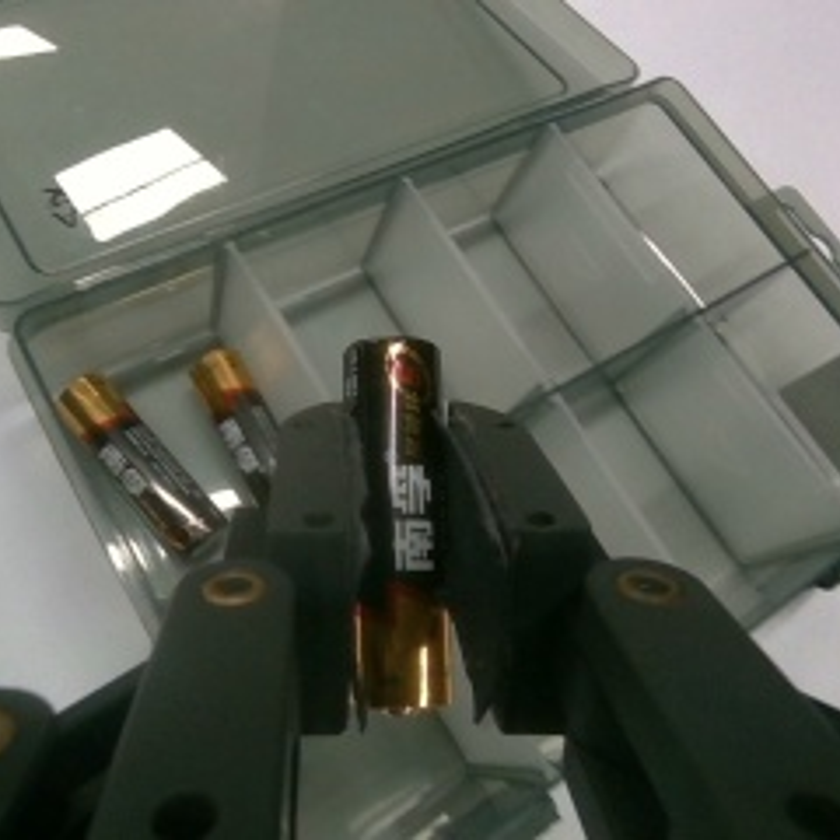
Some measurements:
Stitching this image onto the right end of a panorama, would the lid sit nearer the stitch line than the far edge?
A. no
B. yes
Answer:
B.
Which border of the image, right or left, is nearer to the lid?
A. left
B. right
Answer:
A.
